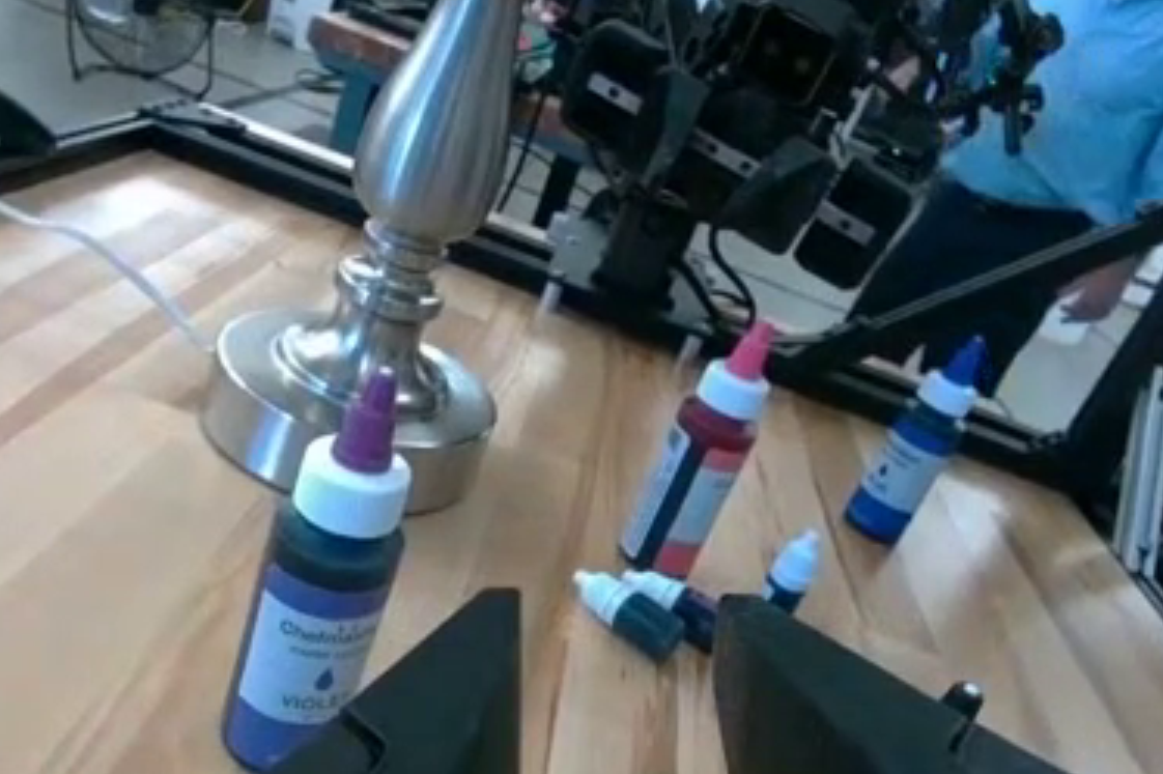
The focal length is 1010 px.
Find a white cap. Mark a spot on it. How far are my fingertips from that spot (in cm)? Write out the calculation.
Where the fingertips would meet: at (638, 645), depth: about 11.0 cm
White cap: at (346, 502), depth: about 24.8 cm
Ahead = object depth - fingertip depth = 24.8 - 11.0 = 13.8 cm
Right of the fingertips: about -5.9 cm
Down from the fingertips: about -1.1 cm
Total distance = sqrt(ahead^2 + right^2 + down^2) = sqrt(13.8^2 + (-5.9)^2 + (-1.1)^2) = 15.0 cm
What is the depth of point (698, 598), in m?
0.409
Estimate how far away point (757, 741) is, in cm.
9.2
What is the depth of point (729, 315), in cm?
76.3
